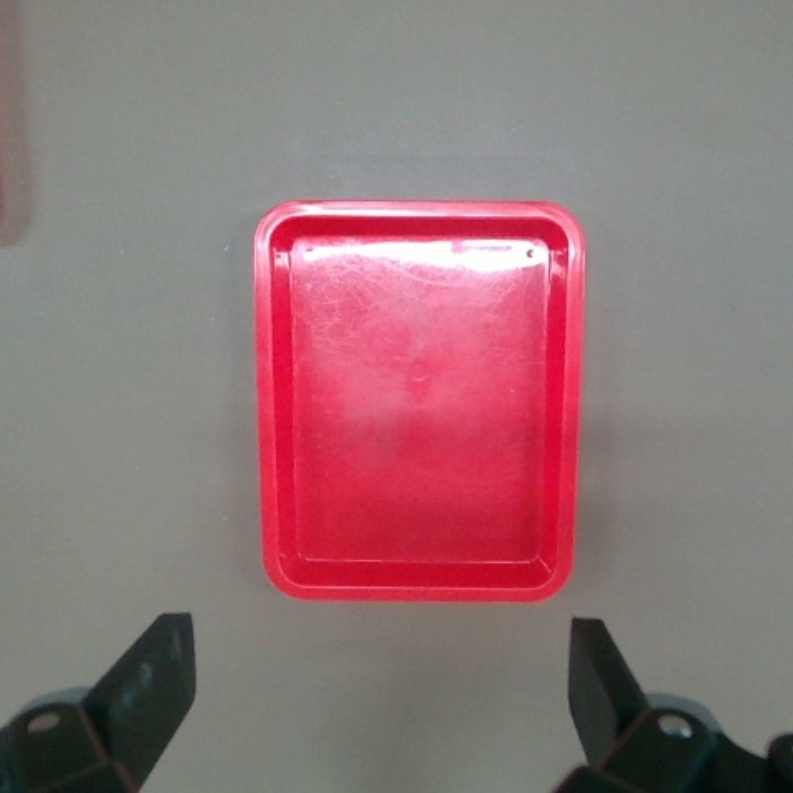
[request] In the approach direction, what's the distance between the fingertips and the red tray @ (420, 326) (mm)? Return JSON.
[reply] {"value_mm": 392}
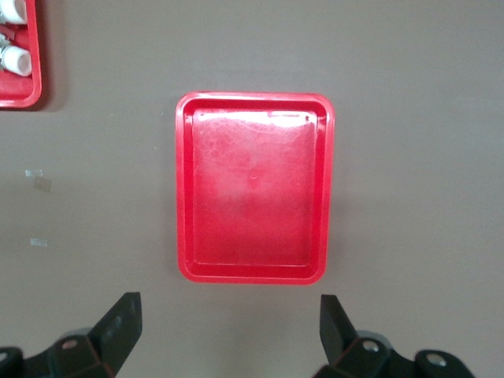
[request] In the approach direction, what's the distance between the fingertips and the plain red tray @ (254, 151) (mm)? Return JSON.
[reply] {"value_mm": 389}
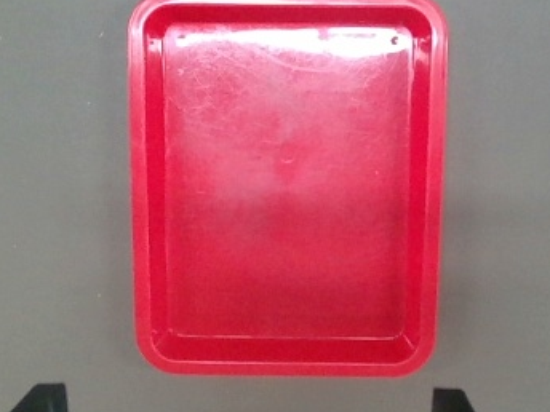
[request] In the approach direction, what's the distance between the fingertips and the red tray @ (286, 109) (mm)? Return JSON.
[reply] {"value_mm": 393}
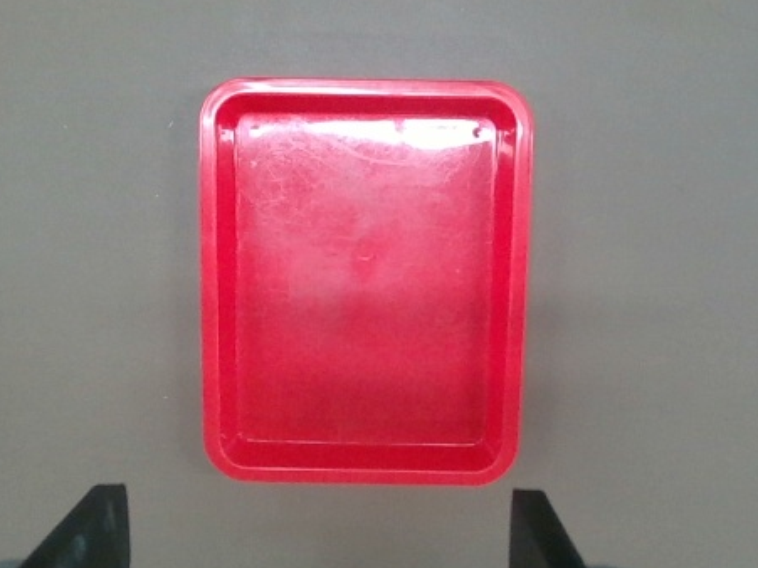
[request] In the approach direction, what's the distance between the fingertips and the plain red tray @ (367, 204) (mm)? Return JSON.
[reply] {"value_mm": 395}
